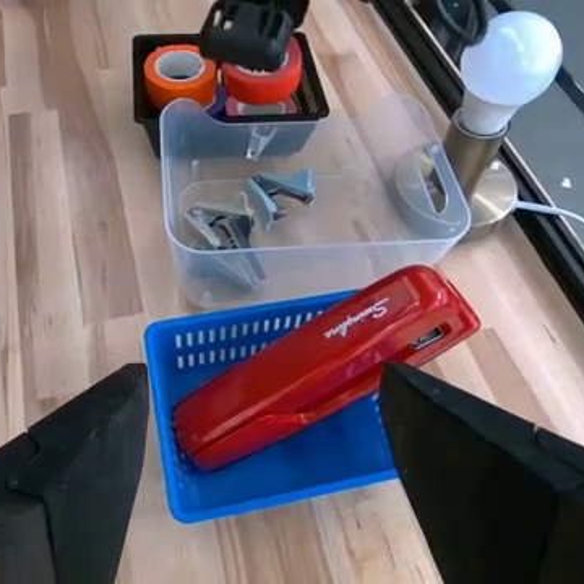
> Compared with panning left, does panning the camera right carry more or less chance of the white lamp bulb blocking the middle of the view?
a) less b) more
b
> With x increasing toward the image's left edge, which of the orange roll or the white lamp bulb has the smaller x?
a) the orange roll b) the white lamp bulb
b
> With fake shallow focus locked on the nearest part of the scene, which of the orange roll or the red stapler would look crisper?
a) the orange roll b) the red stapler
b
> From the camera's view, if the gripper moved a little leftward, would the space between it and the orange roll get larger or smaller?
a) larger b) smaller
b
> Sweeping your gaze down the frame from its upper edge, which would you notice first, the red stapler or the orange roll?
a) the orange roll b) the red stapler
a
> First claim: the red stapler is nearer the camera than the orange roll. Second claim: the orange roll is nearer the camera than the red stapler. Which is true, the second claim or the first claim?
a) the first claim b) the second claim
a
